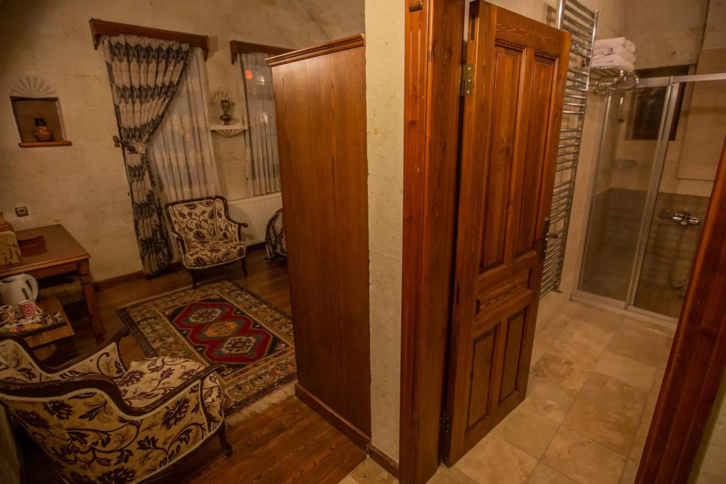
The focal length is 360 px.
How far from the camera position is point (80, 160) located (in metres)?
3.64

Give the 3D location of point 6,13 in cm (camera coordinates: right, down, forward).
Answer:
(-305, -195, 311)

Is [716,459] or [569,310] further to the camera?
[569,310]

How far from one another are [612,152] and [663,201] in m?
0.65

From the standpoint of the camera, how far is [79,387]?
4.00 feet

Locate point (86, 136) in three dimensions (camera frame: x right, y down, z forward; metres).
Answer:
(-2.75, -1.06, 3.63)

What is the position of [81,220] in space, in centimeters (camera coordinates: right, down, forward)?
(-289, -22, 376)

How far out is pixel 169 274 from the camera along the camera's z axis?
171 inches

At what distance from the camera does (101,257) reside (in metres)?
3.95

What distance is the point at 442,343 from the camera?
5.19 ft

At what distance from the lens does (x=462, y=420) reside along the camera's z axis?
176 cm

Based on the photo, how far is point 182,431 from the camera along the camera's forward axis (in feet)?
5.31

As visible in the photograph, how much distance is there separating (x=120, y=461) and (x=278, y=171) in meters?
3.98

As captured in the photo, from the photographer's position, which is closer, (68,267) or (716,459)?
(716,459)

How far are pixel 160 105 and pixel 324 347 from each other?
343 cm

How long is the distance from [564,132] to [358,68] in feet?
5.74

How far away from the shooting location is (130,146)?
3.81 metres

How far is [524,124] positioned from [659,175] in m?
2.26

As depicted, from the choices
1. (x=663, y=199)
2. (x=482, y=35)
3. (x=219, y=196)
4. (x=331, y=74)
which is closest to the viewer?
(x=482, y=35)

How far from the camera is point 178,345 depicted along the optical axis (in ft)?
9.61

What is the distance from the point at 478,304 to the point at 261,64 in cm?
440

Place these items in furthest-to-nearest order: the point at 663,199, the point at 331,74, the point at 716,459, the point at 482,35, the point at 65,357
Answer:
the point at 663,199 > the point at 65,357 > the point at 331,74 > the point at 482,35 > the point at 716,459

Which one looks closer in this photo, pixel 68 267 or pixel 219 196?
pixel 68 267
